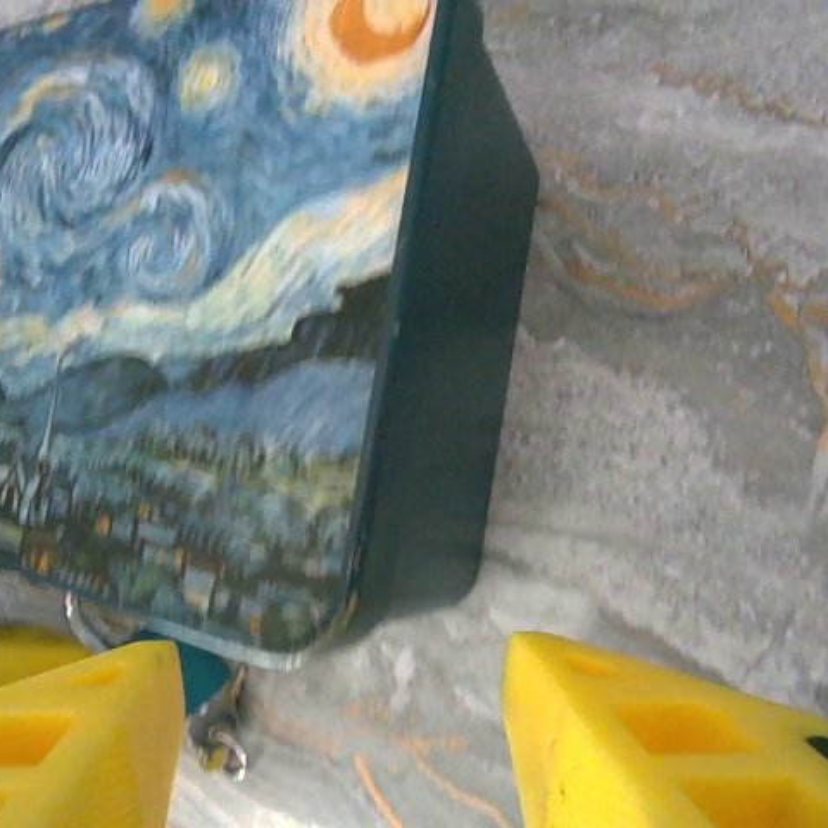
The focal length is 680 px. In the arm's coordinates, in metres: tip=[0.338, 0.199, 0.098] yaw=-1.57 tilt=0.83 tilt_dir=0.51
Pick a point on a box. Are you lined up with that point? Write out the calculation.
Box: at (166, 357)
Spot straight below the gripper: (497, 629)
Gap right in the image ≈ -0.037 m
Gap up in the image ≈ 0.053 m
Image right, in the arm's axes = (cos(yaw), sin(yaw)) = (cos(-1.57), sin(-1.57)) = (0.001, -1.000)
Image up, in the arm's axes = (-sin(yaw), cos(yaw)) = (1.000, 0.001)
Move = gap right × image right + gap up × image up = -0.037 × (0.001, -1.000) + 0.053 × (1.000, 0.001) = (0.053, 0.037) m
Goal = tip + move = (0.338, 0.199) + (0.053, 0.037) = (0.391, 0.236) m
Distance to move = √(0.053² + 0.037²) = 0.065 m
Lined up (within 0.02 m)? 0.065 ≥ 0.02, so no
